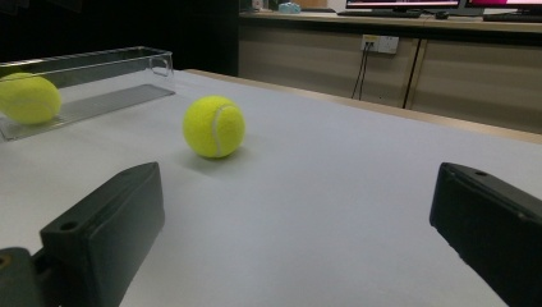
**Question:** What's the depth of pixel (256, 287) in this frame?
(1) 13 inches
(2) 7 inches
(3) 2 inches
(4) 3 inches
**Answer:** (2) 7 inches

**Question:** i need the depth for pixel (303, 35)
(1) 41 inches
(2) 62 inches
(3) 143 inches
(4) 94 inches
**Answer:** (2) 62 inches

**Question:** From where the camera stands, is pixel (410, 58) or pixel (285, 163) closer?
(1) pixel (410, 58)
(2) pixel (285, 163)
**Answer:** (2) pixel (285, 163)

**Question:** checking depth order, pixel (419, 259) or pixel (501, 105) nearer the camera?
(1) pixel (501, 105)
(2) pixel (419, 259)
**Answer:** (2) pixel (419, 259)

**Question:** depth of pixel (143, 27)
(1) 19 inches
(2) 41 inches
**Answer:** (2) 41 inches

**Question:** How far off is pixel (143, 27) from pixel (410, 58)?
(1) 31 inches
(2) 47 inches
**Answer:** (2) 47 inches

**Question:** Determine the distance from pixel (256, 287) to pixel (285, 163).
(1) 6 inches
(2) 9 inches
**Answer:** (1) 6 inches

